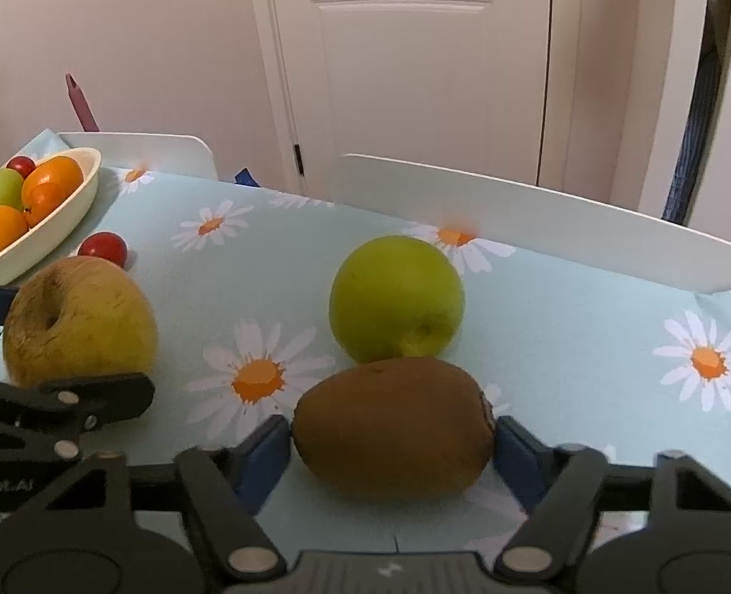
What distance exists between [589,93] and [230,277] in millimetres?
988

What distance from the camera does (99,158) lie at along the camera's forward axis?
338 mm

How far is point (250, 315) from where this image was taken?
228 millimetres

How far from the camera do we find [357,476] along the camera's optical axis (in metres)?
0.122

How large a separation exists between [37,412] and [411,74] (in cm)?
119.3

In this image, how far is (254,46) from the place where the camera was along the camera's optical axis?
1232mm

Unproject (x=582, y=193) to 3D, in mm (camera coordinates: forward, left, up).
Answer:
(1083, -550, 270)

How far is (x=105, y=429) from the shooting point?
18.3 cm

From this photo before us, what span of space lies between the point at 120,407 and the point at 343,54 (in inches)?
48.63

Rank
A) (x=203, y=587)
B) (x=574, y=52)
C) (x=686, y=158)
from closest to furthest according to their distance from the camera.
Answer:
1. (x=203, y=587)
2. (x=686, y=158)
3. (x=574, y=52)

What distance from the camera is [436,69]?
106.9 centimetres

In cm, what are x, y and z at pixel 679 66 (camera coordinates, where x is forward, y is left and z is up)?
(19.2, -17.2, 13.1)

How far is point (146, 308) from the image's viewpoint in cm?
18.3

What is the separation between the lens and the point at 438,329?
0.560ft

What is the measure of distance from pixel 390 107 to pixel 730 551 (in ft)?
4.233

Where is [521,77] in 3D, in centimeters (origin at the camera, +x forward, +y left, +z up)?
(97.3, -36.0, 52.1)

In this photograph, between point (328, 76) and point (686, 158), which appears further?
point (328, 76)

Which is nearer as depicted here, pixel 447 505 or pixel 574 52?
pixel 447 505

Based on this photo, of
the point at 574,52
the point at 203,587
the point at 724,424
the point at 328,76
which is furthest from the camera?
the point at 328,76

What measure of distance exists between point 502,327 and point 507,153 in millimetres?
1042

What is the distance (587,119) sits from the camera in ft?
3.125

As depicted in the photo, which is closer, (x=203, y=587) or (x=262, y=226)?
(x=203, y=587)

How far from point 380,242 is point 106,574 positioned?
15.0 centimetres
